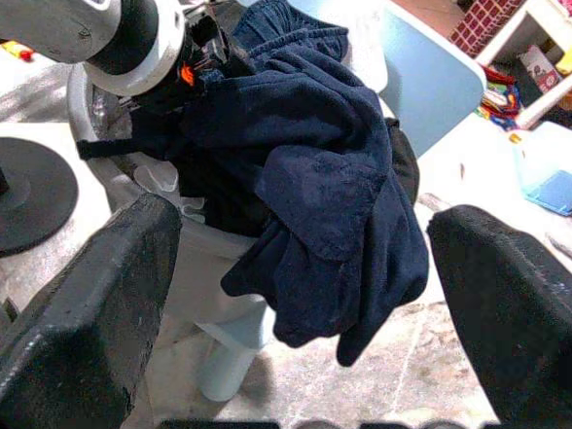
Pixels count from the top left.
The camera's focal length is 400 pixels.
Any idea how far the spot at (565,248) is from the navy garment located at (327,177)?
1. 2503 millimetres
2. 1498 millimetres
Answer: 2.
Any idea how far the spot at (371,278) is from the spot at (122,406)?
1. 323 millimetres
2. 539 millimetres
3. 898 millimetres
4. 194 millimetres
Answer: 4.
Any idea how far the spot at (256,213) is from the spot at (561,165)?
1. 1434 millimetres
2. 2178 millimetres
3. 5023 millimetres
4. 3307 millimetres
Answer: 1.
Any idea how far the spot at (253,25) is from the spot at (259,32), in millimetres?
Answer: 9 millimetres.
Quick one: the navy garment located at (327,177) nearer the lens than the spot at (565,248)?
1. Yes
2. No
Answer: 1.
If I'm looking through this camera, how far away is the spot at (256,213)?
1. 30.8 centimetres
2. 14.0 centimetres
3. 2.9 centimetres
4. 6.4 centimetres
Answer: 1.
